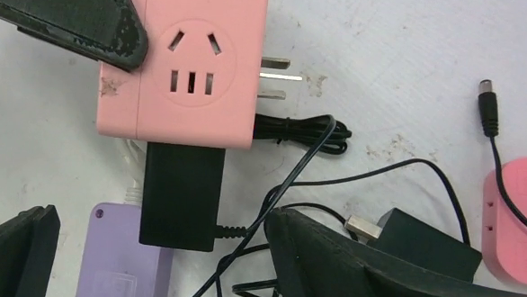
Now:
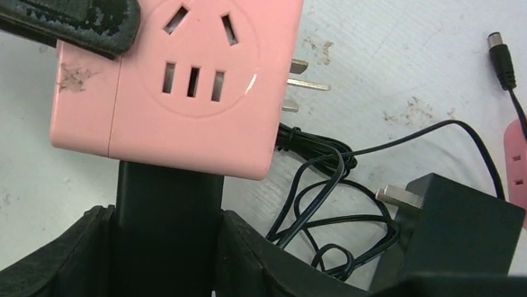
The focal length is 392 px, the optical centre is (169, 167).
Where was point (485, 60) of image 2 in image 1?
[473, 106]
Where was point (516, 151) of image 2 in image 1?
[491, 198]
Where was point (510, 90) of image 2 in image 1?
[491, 137]
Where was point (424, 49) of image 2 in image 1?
[415, 90]
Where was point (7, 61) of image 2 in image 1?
[42, 70]
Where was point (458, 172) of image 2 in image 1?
[433, 212]
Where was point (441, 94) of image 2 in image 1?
[425, 134]
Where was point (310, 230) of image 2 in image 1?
hidden
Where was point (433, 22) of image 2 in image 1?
[427, 65]
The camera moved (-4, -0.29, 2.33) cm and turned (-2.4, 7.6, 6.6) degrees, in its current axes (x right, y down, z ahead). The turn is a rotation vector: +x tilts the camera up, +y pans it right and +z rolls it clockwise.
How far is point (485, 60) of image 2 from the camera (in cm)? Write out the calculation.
In image 1: (473, 106)
Lens distortion: small
With the camera's turn undone = (473, 106) rotated by (2.4, -7.6, -6.6) degrees = (390, 66)
Disparity in x = 390 - 485 = -95 px
Pixels from centre = 390 - 169 = 221 px
Depth = (focal length * move right - pixels from centre * move ahead) / disparity = (392 * (-4) - 221 * 2.33) / (-95) = (-1568 - 514.93) / (-95) = -2082.93 / (-95) = 21.9 cm
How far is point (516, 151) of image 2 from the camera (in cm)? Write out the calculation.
In image 1: (491, 198)
Lens distortion: too large to triangulate
Depth by eye ≈ 20.2 cm
